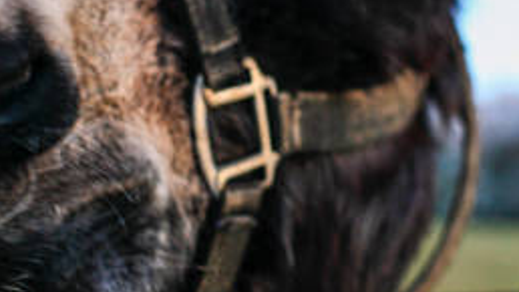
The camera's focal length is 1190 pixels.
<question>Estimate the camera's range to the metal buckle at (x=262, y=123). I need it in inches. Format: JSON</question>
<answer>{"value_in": 19.2}</answer>
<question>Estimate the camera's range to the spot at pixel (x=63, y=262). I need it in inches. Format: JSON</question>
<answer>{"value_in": 16.5}</answer>
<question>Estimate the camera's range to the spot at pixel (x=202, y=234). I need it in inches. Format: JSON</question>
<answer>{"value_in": 18.8}</answer>
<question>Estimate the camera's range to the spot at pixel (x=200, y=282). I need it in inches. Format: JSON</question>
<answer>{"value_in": 18.5}</answer>
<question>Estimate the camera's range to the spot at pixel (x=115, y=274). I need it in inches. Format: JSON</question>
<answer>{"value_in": 17.2}</answer>
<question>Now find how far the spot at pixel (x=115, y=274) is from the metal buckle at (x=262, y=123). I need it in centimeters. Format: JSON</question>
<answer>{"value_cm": 9.2}</answer>
